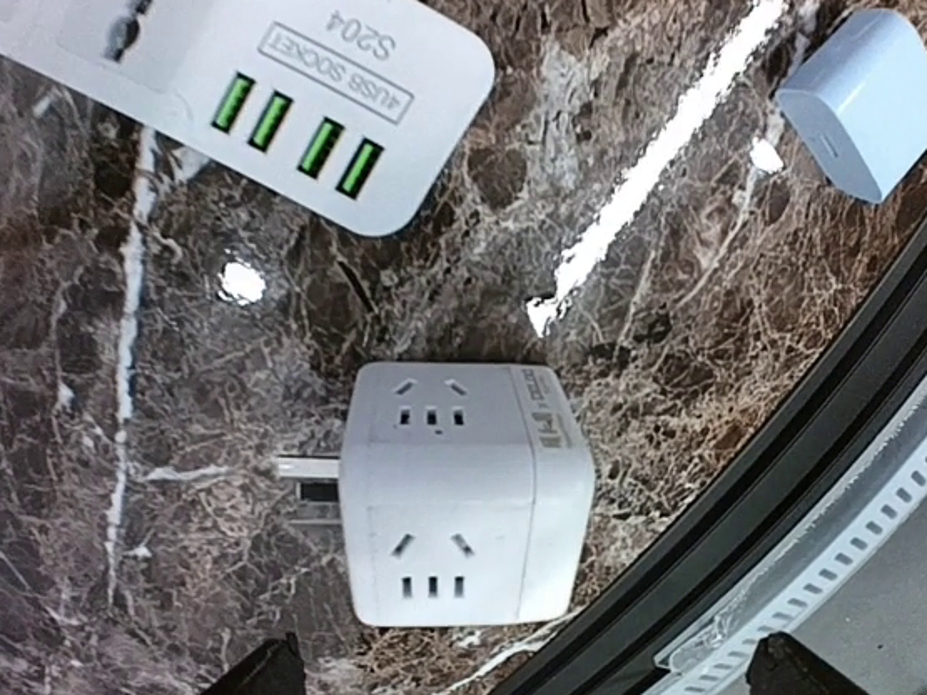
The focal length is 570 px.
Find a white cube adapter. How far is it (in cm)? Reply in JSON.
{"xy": [465, 487], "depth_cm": 12.1}
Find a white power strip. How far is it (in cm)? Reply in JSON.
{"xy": [321, 82], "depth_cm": 10.0}
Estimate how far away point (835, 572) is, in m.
0.249
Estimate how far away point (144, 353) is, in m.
0.151
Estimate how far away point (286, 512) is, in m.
0.185
